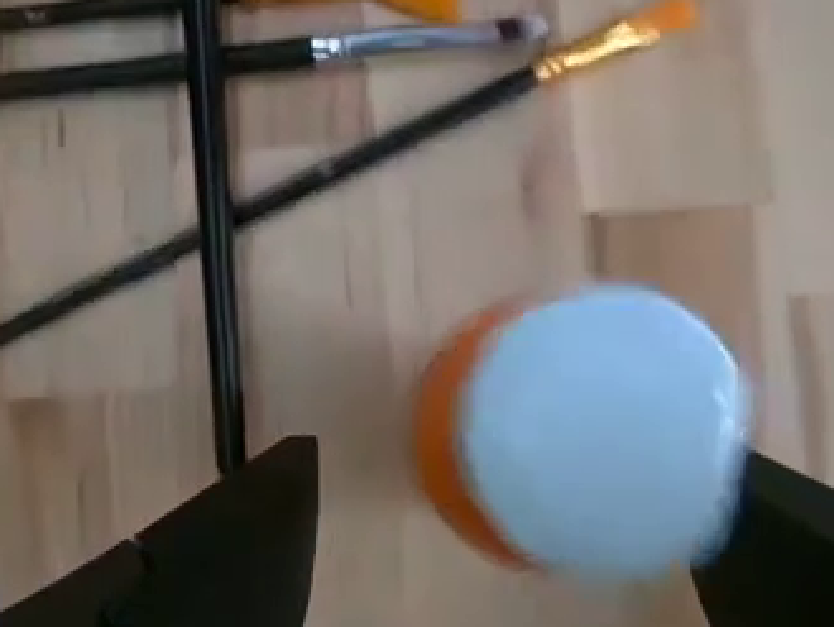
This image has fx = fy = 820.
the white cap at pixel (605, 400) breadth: 26 mm
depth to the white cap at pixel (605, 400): 73 mm
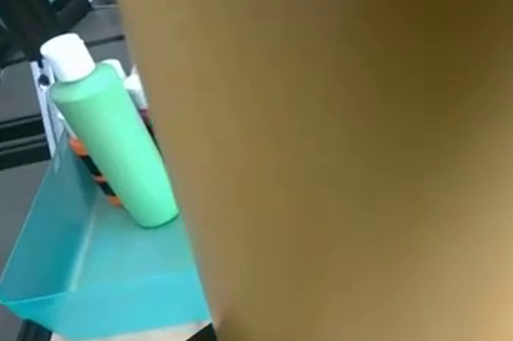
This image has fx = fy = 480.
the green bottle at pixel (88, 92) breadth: 46 mm
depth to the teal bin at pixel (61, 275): 397 mm
